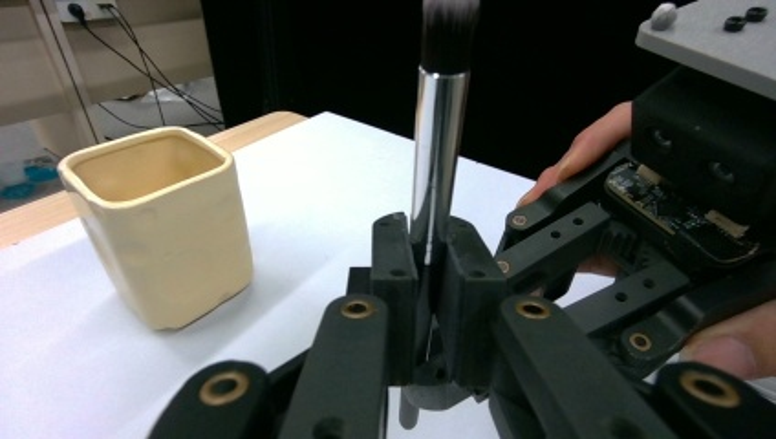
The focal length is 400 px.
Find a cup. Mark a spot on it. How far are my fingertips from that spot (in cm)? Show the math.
Where the fingertips would meet: pixel (421, 246), depth ≈ 11.4 cm
Cup: pixel (156, 238), depth ≈ 22.1 cm
Forward = object depth − fingertip depth = 22.1 − 11.4 = 10.7 cm
Right of the fingertips ≈ -13.9 cm
Down from the fingertips ≈ 0.3 cm
Total distance = √(forward² + right² + down²) = √(10.7² + (-13.9)² + 0.3²) = 17.5 cm
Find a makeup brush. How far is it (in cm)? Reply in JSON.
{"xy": [438, 110], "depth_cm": 7.1}
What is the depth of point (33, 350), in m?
0.25
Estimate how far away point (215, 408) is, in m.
0.05
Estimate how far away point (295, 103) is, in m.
1.43
